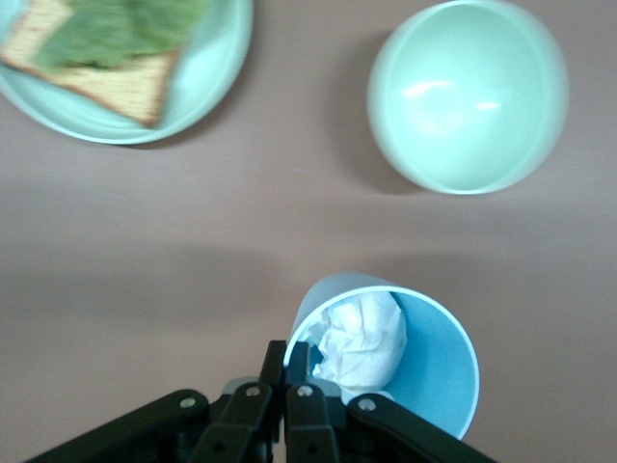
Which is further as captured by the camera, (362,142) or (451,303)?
(451,303)

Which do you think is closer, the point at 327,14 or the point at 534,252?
the point at 327,14

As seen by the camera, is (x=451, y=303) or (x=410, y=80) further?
(x=451, y=303)

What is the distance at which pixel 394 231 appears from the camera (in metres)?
0.330

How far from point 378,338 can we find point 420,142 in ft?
0.586

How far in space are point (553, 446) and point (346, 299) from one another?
1.088 feet

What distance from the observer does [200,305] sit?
0.327 metres

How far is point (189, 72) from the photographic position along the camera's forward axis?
0.294 meters

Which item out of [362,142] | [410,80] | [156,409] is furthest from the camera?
[362,142]

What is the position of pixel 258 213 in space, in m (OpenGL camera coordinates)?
(-0.045, 0.019, -0.320)

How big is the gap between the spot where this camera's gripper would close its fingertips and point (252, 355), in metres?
0.183

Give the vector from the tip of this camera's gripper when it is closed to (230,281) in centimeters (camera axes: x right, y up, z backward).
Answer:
(-6.0, 2.3, -16.1)

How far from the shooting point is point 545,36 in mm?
316

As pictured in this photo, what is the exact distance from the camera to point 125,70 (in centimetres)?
27.2

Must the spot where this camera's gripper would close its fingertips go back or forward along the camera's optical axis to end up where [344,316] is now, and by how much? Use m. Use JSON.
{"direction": "forward", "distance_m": 0.031}

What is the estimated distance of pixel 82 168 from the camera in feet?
1.001

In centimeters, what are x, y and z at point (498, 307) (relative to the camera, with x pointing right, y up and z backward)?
(17.4, -6.6, -34.5)

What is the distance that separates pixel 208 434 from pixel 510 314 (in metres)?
0.332

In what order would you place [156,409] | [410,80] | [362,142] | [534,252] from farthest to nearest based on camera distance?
[534,252], [362,142], [410,80], [156,409]

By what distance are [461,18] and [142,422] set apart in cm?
30.9

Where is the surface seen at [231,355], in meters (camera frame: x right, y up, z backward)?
(-0.071, -0.107, -0.334)

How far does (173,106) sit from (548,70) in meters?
0.285

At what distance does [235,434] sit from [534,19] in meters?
0.382

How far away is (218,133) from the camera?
30.8 centimetres

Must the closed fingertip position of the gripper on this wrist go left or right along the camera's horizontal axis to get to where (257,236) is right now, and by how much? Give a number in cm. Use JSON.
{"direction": "left", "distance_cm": 3.6}

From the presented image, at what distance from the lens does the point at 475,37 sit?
0.280 m

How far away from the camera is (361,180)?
322 mm
